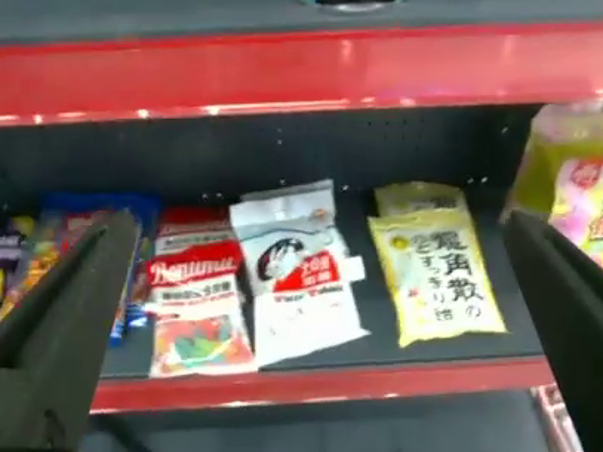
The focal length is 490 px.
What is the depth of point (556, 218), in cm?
54.2
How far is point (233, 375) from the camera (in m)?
0.574
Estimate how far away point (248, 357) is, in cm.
57.9
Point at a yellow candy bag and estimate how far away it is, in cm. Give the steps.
Position in the image: (427, 243)
Endpoints: (388, 287), (481, 264)
Size in pixels = √((481 - 388)² + (287 - 264)²) = 96 px
True size ≈ 12.9 cm
Distance = focal length · true size / size in pixels = 490 · 12.9 / 96 = 65.8 cm
